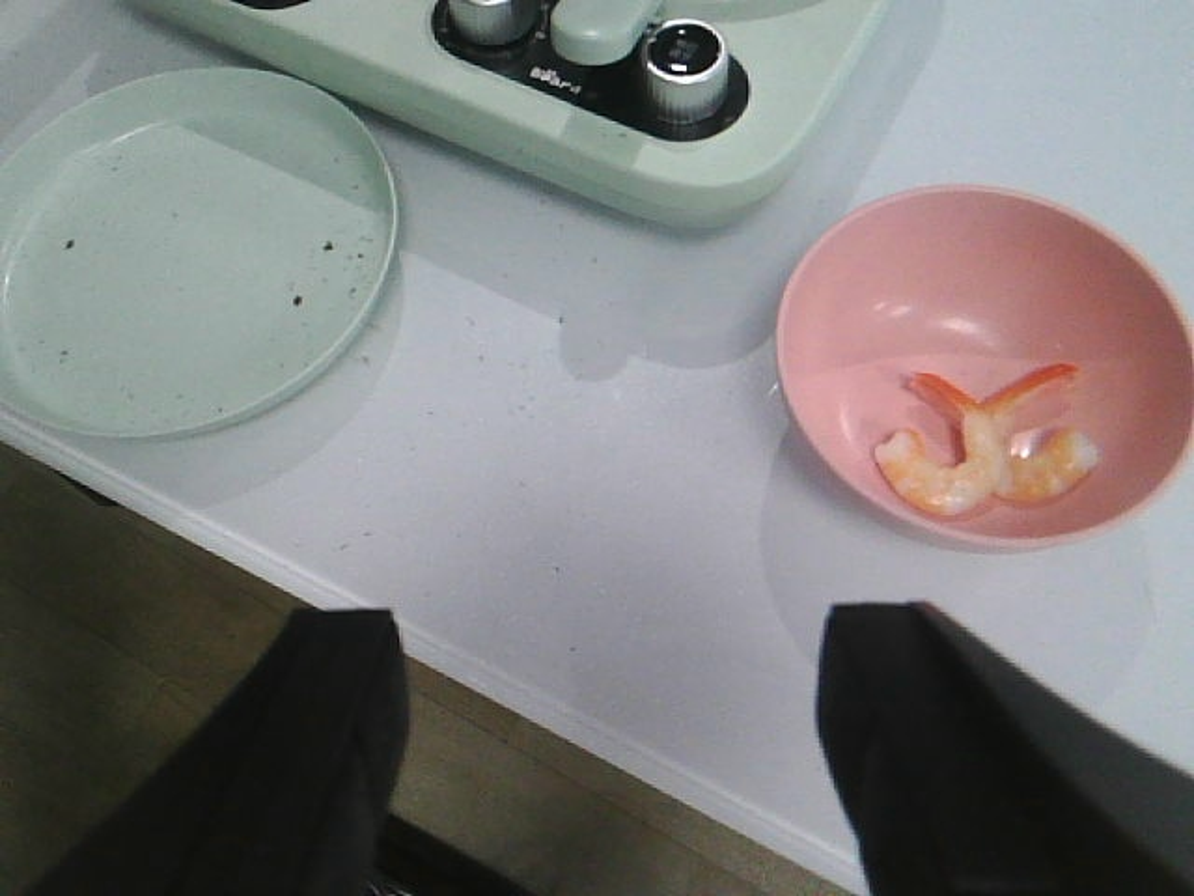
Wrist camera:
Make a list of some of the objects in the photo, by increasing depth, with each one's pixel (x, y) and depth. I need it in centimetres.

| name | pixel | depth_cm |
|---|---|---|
| shrimp | [1066, 458] | 32.3 |
| light green toy stove | [689, 112] | 34.1 |
| pink bowl | [980, 288] | 35.0 |
| light green plate | [181, 251] | 40.0 |

